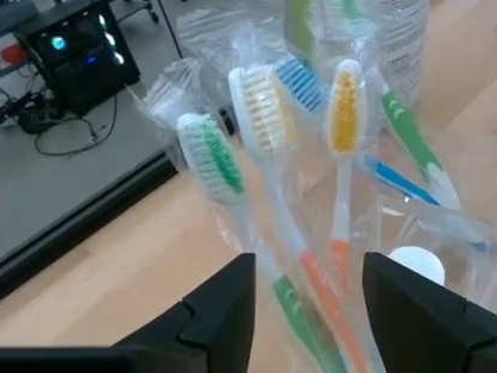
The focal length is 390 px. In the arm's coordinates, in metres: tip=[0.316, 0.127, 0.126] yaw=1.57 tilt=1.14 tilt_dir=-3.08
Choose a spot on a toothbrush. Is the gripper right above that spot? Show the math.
Toothbrush: at (206, 149)
Going straight down, the gripper lands at: (313, 316)
Offset right in the image ≈ -0.026 m
Offset up in the image ≈ 0.027 m
Image right, in the arm's axes = (cos(yaw), sin(yaw)) = (cos(1.57), sin(1.57)) = (0.001, 1.000)
Image up, in the arm's axes = (-sin(yaw), cos(yaw)) = (-1.000, 0.001)
Move = offset right · image right + offset up · image up = -0.026 · (0.001, 1.000) + 0.027 · (-1.000, 0.001) = (-0.027, -0.026) m
Target = tip + move = (0.316, 0.127) + (-0.027, -0.026) = (0.289, 0.101) m
Distance to move = √((-0.027)² + (-0.026)²) = 0.037 m
Lined up (within 0.02 m)? 0.037 ≥ 0.02, so no
